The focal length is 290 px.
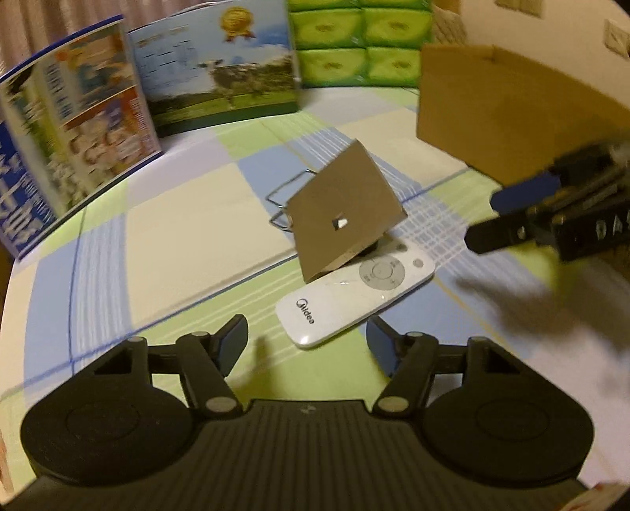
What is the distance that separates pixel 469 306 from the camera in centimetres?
18.0

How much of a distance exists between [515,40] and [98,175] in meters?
1.086

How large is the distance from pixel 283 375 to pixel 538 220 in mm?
163

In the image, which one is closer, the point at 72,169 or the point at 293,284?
the point at 293,284

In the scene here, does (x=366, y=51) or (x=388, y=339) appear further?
(x=366, y=51)

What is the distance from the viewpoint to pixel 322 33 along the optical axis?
0.422 meters

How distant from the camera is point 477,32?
64.2 cm

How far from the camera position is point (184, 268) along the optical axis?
22.9 centimetres

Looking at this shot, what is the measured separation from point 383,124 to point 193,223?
0.939ft

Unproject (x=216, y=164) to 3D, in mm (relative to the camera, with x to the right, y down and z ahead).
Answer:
(-112, -104, 338)

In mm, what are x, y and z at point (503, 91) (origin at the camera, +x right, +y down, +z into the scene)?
(188, -151, 204)

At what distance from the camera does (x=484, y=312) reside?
0.574 feet

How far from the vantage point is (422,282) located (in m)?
0.190

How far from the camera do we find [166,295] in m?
0.211

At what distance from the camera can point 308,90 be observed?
50.3cm

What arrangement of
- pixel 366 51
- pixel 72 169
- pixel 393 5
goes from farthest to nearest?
1. pixel 366 51
2. pixel 393 5
3. pixel 72 169

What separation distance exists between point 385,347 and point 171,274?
18.5 centimetres

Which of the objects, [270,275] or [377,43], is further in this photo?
[377,43]

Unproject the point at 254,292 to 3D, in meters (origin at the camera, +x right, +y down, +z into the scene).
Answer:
(-0.038, 0.031, 0.208)

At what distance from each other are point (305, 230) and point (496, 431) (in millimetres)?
194

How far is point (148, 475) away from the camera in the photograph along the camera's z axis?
3.5cm

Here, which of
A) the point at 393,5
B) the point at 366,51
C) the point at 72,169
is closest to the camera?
the point at 72,169

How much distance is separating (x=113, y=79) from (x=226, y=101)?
181 mm
